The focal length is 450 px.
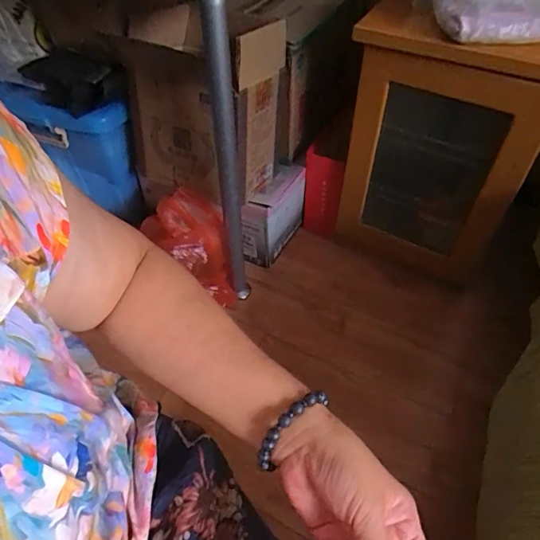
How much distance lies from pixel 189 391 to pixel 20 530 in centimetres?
15.3

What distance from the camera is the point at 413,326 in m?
1.023

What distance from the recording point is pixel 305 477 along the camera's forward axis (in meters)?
0.313

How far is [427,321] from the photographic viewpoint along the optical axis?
3.337 ft

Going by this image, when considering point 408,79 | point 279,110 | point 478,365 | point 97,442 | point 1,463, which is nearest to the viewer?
point 1,463

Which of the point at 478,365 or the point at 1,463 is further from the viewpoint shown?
the point at 478,365

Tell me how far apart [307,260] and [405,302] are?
10.63 inches

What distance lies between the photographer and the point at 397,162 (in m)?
0.965

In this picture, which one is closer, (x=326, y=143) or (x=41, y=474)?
(x=41, y=474)

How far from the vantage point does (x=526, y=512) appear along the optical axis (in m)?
0.474

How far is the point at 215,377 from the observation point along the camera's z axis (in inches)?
13.58

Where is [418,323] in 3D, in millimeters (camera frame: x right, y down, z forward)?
(338, 122, 1023)

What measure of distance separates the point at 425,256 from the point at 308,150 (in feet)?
1.264

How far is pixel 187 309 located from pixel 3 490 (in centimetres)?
17.6

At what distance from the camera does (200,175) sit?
3.309 feet

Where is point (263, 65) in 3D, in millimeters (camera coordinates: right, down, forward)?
(-15, -456, 1003)

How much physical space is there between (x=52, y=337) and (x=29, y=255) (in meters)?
0.054

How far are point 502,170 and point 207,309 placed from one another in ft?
2.299

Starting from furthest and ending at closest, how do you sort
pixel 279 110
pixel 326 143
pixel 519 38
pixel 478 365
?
pixel 326 143 > pixel 279 110 > pixel 478 365 > pixel 519 38

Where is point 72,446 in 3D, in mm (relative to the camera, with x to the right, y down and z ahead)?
(-112, 101, 256)

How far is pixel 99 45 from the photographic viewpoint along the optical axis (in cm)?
95.7

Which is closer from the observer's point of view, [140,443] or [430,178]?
[140,443]

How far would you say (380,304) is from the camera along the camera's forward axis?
106.2 cm
